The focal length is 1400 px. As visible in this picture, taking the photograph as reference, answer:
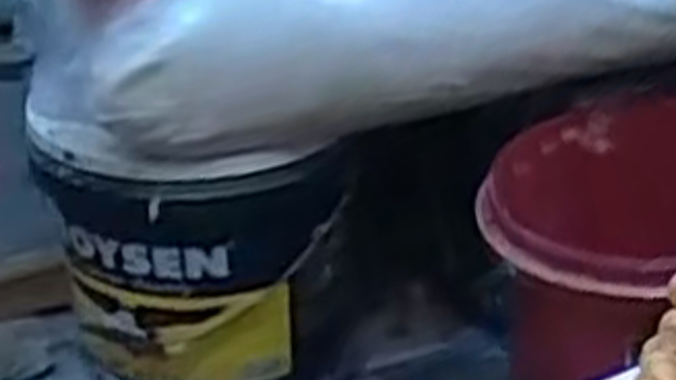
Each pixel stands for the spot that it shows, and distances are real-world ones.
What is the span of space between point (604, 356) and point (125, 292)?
441 mm

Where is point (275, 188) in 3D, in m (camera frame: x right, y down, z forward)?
(-0.051, -0.001, 1.170)

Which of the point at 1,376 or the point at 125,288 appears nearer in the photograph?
the point at 125,288

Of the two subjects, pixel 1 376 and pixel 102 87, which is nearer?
pixel 102 87

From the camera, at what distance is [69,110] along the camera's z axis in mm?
1154

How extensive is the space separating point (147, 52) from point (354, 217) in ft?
0.788

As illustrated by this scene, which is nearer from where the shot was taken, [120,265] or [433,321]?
[120,265]

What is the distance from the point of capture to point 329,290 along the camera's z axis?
1270 mm

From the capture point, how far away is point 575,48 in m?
1.165

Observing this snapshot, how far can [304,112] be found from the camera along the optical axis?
1.124 metres

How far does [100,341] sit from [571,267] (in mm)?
489

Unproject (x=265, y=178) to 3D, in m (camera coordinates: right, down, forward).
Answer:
(-0.060, -0.009, 1.167)

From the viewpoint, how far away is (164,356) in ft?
4.219

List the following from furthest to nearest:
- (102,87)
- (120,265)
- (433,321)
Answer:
(433,321)
(120,265)
(102,87)

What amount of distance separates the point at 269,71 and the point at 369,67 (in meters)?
0.079

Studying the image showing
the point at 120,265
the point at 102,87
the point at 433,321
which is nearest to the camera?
the point at 102,87

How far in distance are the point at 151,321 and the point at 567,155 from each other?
0.400 meters

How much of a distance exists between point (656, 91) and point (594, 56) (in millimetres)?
69

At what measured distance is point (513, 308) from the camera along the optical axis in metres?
1.281

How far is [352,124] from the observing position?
3.744ft

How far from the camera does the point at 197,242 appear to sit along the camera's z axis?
47.41 inches

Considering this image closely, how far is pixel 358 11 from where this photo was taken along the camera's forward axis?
110.6 cm

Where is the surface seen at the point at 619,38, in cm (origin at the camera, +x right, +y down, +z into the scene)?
(23.6, -12.8, 117.2)
